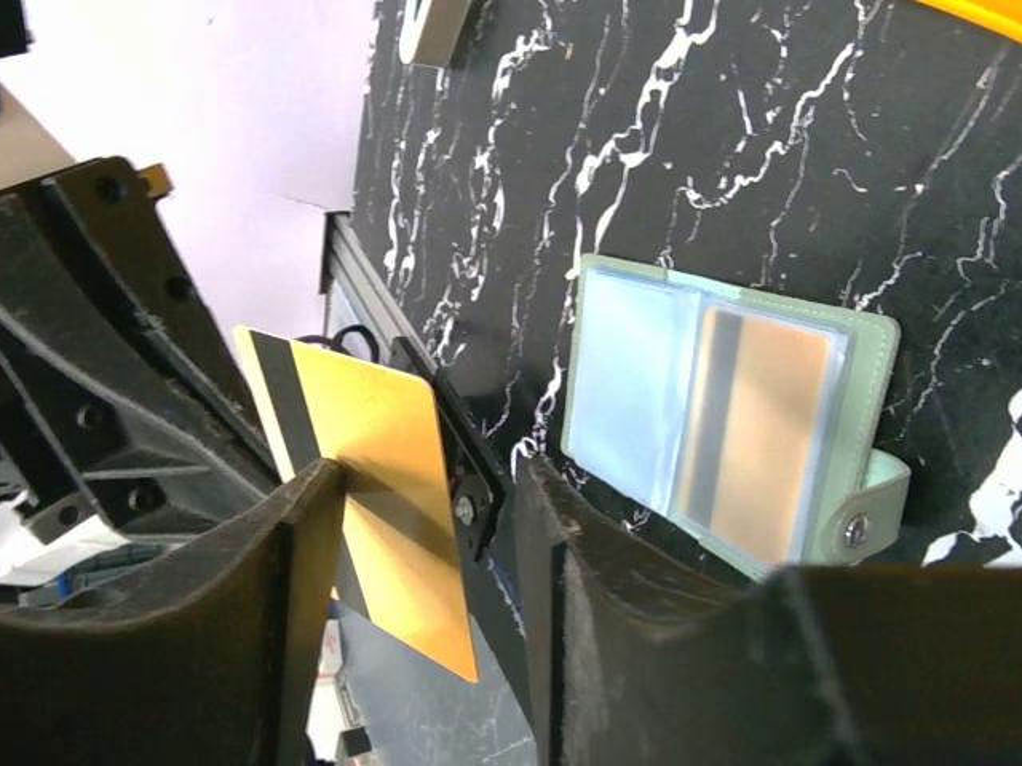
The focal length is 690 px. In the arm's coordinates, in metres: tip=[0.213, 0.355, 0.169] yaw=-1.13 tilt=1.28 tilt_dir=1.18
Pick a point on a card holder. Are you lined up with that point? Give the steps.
Card holder: at (725, 375)
Spot straight below the gripper: (871, 427)
Gap right in the image ~ -0.055 m
Gap up in the image ~ 0.013 m
Image right, in the arm's axes = (cos(yaw), sin(yaw)) = (cos(-1.13), sin(-1.13)) = (0.427, -0.904)
Image up, in the arm's axes = (-sin(yaw), cos(yaw)) = (0.904, 0.427)
Move = gap right * image right + gap up * image up = -0.055 * (0.427, -0.904) + 0.013 * (0.904, 0.427) = (-0.012, 0.055) m
Target = tip + move = (0.213, 0.355) + (-0.012, 0.055) = (0.201, 0.410) m
Length of the move = sqrt((-0.012)**2 + 0.055**2) = 0.056 m
Lined up (within 0.02 m)? 0.056 >= 0.02, so no
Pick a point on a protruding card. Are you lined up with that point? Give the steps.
Protruding card: at (344, 407)
Spot straight below the gripper: (871, 427)
Gap right in the image ~ 0.004 m
Gap up in the image ~ 0.016 m
Image right, in the arm's axes = (cos(yaw), sin(yaw)) = (cos(-1.13), sin(-1.13)) = (0.427, -0.904)
Image up, in the arm's axes = (-sin(yaw), cos(yaw)) = (0.904, 0.427)
Move = gap right * image right + gap up * image up = 0.004 * (0.427, -0.904) + 0.016 * (0.904, 0.427) = (0.016, 0.003) m
Target = tip + move = (0.213, 0.355) + (0.016, 0.003) = (0.229, 0.358) m
Length of the move = sqrt(0.016**2 + 0.003**2) = 0.016 m
Lined up (within 0.02 m)? 0.016 < 0.02, so yes
